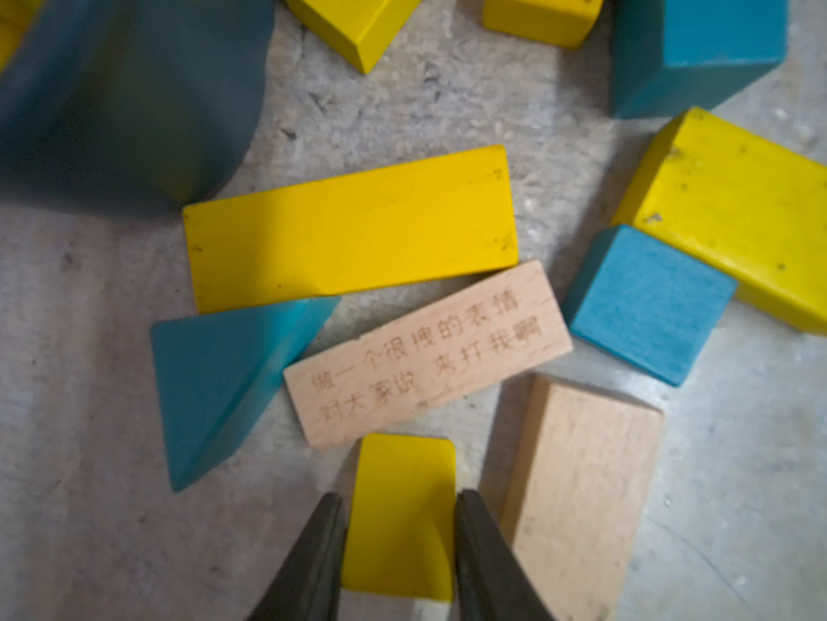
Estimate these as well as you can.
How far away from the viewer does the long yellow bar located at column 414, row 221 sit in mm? 94
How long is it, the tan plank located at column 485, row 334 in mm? 74
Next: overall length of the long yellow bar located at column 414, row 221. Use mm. 89
